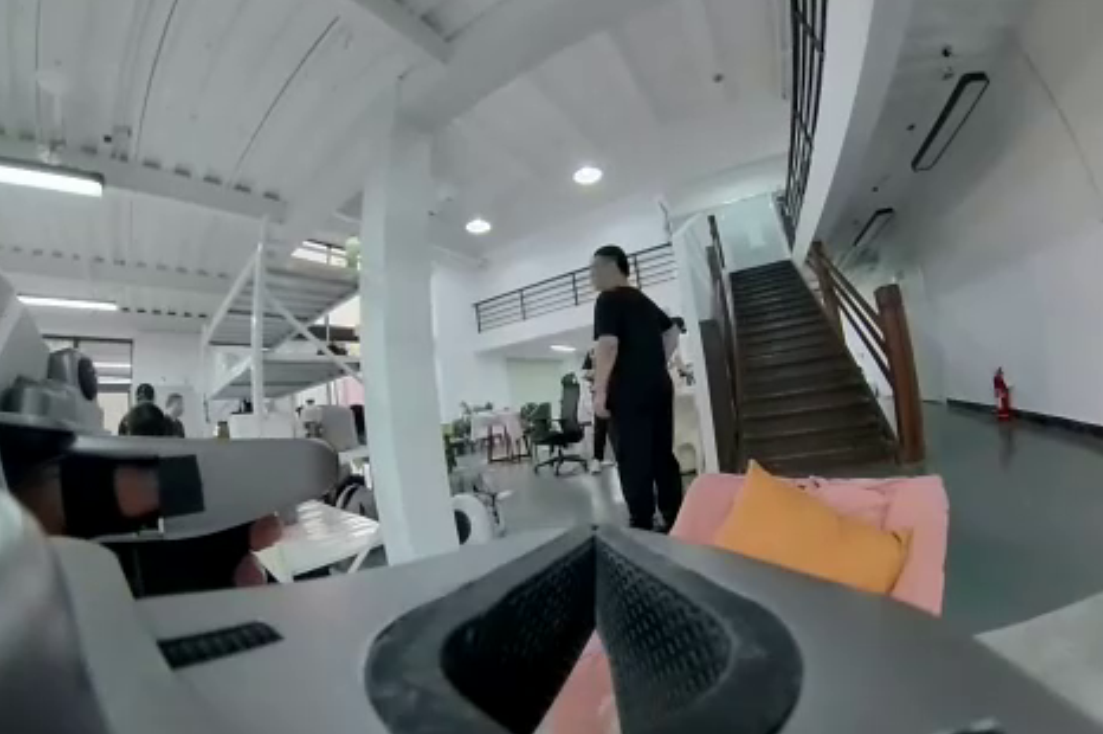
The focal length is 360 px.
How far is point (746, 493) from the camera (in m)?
0.70
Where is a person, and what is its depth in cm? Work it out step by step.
Pixel: (626, 382)
Edge pixels: (594, 388), (670, 386)
Size in pixels = sqrt((670 - 594)**2 + (388 - 386)**2) = 76 px
Physical size ~ 41.1 cm
Depth = focal length * physical size / size in pixels = 360 * 41.1 / 76 = 194.7 cm
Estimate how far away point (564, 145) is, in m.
6.02
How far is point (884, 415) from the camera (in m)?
2.40
